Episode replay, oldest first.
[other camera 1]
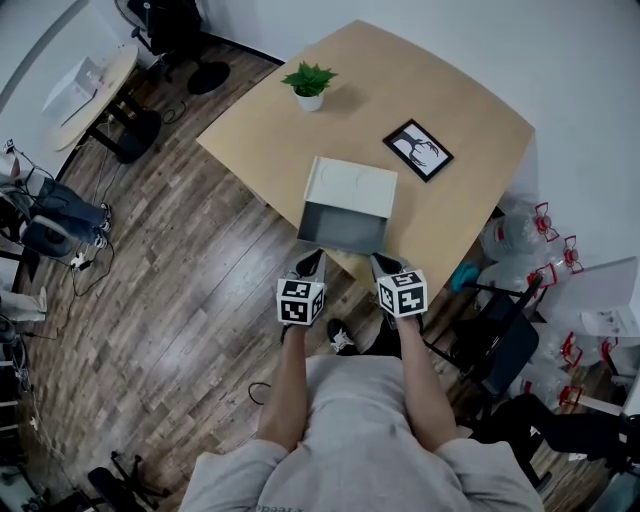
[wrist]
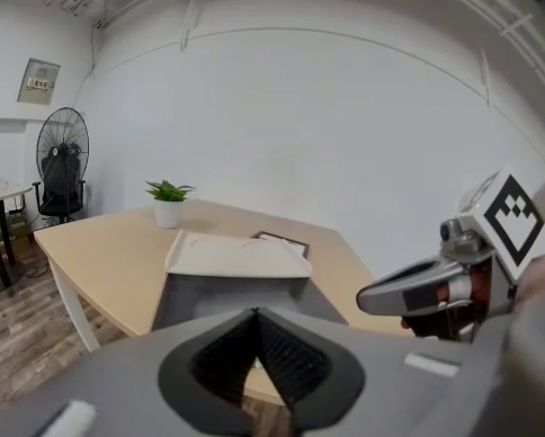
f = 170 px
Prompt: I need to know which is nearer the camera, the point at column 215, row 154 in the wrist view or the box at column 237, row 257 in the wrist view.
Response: The box at column 237, row 257 in the wrist view is the nearer one.

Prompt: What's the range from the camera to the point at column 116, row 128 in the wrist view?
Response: I'd estimate 1.203m.

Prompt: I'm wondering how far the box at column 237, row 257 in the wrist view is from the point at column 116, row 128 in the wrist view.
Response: My estimate is 2.029m.

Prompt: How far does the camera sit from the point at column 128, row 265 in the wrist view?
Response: Roughly 0.275m from the viewpoint.

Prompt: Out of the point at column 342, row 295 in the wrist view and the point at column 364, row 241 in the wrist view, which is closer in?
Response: I'd say the point at column 342, row 295 in the wrist view.

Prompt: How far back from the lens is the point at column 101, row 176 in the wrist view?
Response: Depth: 1.332m.

